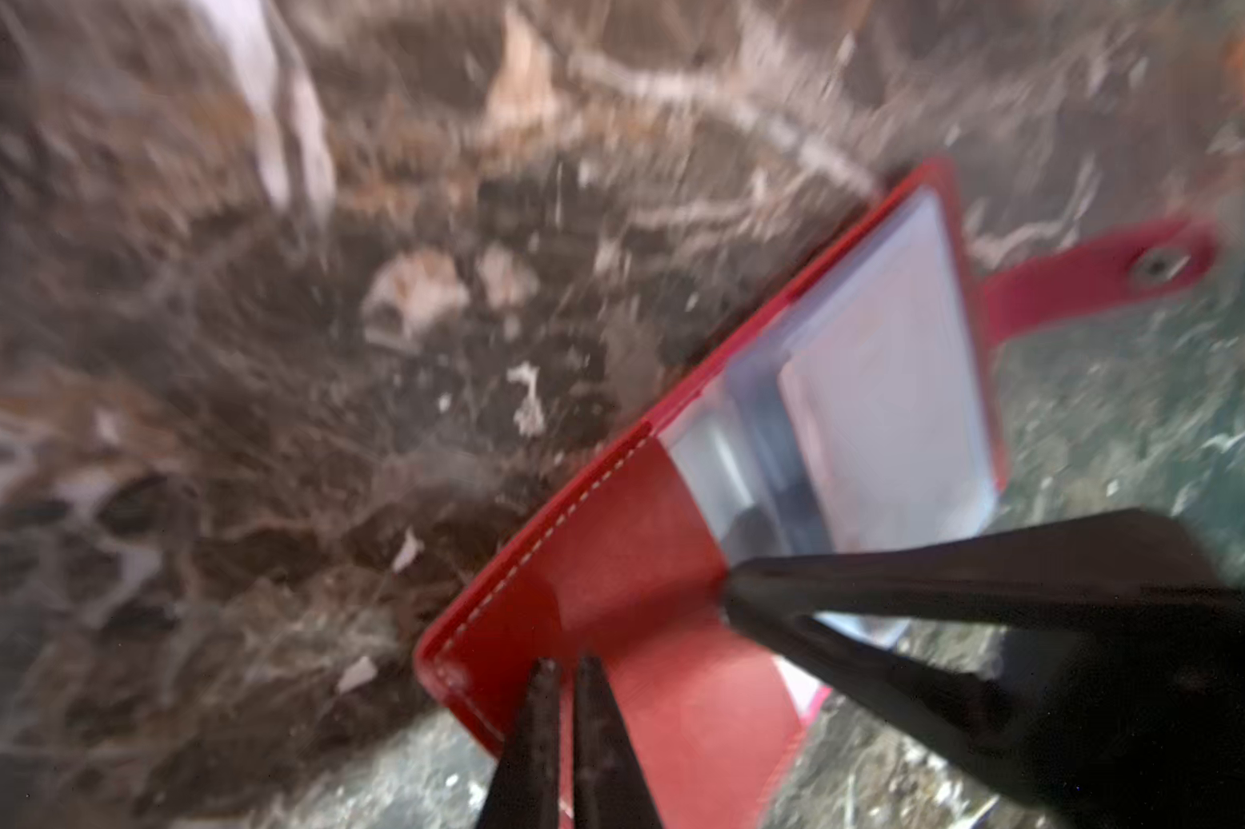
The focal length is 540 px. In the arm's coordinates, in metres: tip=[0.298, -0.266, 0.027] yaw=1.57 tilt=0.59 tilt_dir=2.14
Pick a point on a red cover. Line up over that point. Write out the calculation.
Red cover: at (606, 579)
Spot straight below the gripper: (535, 647)
Error right in the picture ≈ 0.014 m
Error up in the picture ≈ 0.011 m
Picture right, in the arm's axes = (cos(yaw), sin(yaw)) = (cos(1.57), sin(1.57)) = (0.001, 1.000)
Picture up, in the arm's axes = (-sin(yaw), cos(yaw)) = (-1.000, 0.001)
Move = error right × picture right + error up × picture up = 0.014 × (0.001, 1.000) + 0.011 × (-1.000, 0.001) = (-0.011, 0.014) m
New position = tip + move = (0.298, -0.266) + (-0.011, 0.014) = (0.287, -0.252) m
Distance to move = √((-0.011)² + 0.014²) = 0.018 m
Lined up before moving (within 0.02 m)? 0.018 < 0.02, so yes
